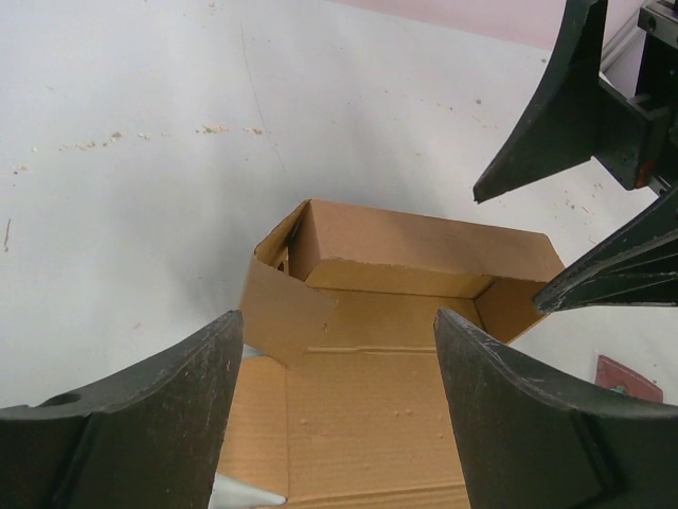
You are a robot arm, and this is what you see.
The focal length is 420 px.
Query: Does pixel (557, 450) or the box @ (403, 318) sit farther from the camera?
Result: The box @ (403, 318)
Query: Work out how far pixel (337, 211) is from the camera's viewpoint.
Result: 23.9 cm
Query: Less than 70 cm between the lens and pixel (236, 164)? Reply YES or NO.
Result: YES
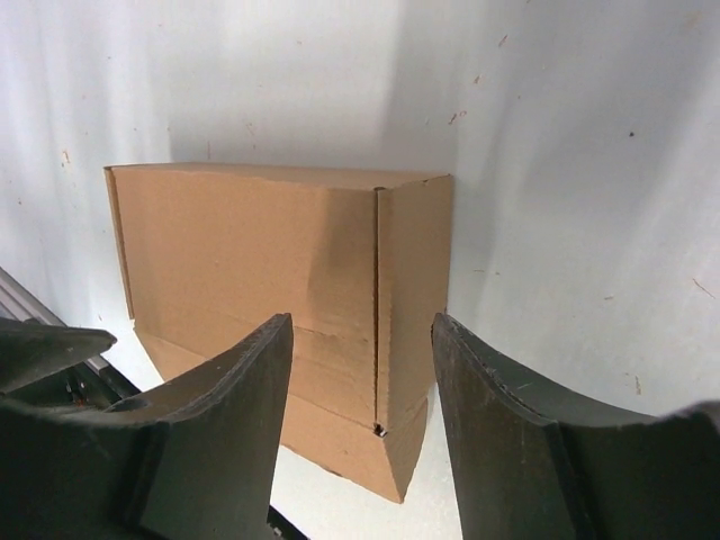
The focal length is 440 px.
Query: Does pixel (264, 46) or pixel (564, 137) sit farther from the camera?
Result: Pixel (264, 46)
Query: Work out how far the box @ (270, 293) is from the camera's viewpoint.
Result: 19.2 cm
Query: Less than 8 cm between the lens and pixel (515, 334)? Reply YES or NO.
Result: NO
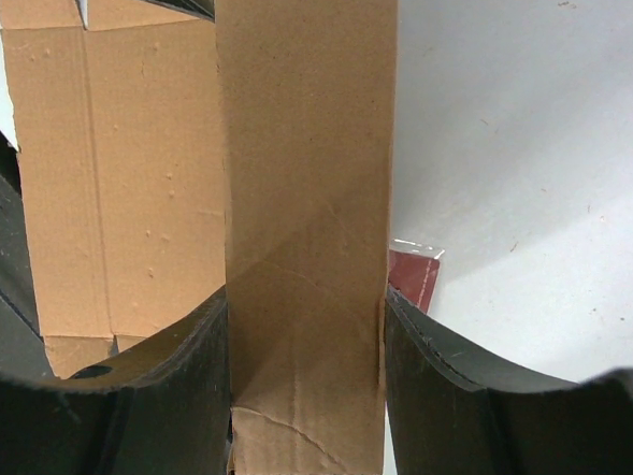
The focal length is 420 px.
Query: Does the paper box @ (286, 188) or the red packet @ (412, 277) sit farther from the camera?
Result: The red packet
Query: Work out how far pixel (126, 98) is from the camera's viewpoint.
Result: 22.0 cm
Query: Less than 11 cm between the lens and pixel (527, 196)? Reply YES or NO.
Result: NO
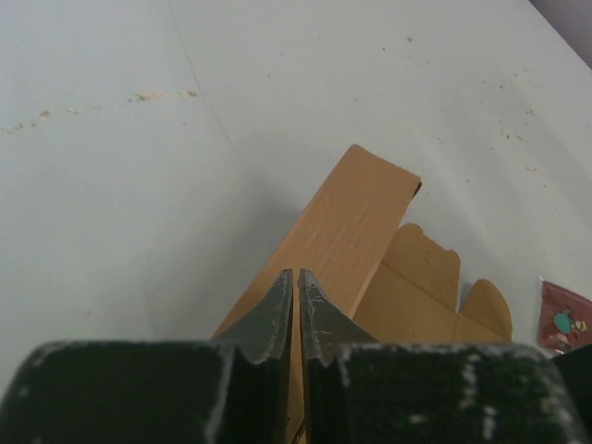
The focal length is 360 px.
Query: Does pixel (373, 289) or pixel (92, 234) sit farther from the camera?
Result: Pixel (373, 289)
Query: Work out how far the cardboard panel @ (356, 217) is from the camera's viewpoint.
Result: 19.4 cm
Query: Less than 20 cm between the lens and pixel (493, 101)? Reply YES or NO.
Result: NO
